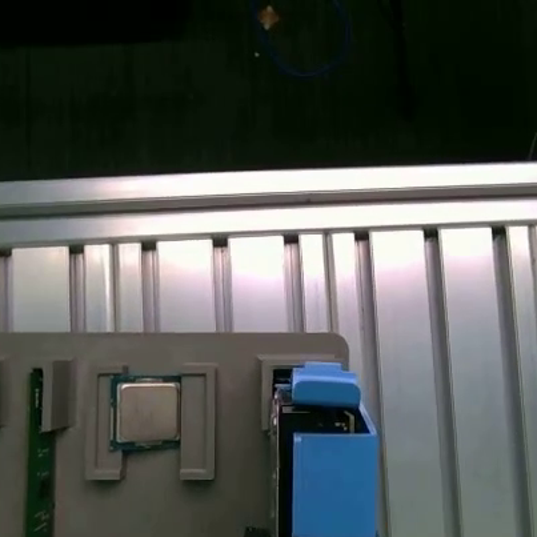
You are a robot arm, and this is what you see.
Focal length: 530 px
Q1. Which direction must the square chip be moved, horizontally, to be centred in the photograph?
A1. Right.

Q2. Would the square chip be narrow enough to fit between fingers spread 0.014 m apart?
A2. No.

